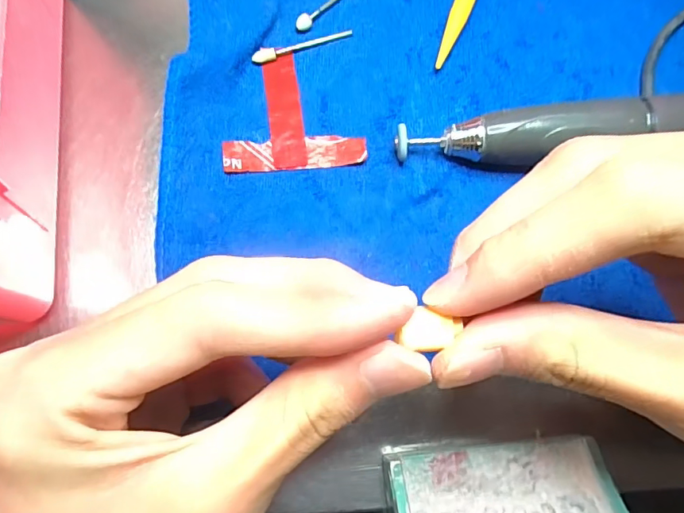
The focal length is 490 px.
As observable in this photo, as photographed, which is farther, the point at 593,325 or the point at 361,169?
the point at 361,169

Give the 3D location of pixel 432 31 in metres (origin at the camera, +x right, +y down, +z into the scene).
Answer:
(0.041, -0.103, 0.225)

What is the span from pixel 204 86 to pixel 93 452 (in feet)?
0.498

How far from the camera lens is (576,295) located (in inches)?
7.73

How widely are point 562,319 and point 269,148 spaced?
136mm

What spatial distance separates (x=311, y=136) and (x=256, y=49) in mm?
47

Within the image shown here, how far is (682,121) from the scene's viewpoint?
187 millimetres

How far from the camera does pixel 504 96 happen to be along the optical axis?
21.8cm

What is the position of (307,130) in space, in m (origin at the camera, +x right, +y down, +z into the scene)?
(-0.015, -0.053, 0.207)

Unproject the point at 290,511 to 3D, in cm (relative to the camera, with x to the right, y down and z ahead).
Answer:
(-1.9, 9.4, 18.0)

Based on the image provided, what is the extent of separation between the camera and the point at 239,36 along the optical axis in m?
0.207

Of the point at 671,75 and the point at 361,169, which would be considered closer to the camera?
the point at 361,169

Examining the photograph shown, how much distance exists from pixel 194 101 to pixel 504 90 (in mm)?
135

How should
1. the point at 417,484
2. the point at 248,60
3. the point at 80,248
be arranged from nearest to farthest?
the point at 417,484, the point at 80,248, the point at 248,60

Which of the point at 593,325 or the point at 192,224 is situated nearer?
the point at 593,325

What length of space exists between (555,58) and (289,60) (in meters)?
0.121

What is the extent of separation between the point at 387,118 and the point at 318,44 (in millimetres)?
48

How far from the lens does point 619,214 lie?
0.091 meters

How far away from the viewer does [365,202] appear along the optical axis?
20.0 cm

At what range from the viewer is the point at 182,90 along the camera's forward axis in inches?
7.93

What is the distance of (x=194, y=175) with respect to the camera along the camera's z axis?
7.89 inches

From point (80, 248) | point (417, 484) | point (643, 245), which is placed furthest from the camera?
point (80, 248)

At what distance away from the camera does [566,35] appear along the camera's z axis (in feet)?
0.753
